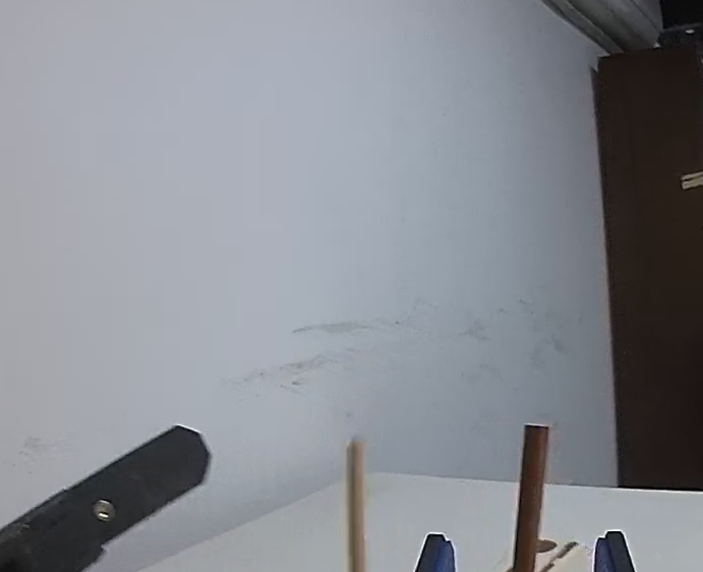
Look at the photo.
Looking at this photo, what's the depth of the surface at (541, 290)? 5.6 feet
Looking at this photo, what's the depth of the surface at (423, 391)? 4.3 feet
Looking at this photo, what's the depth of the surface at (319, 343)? 3.7 feet
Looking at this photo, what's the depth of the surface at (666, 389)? 6.3 feet
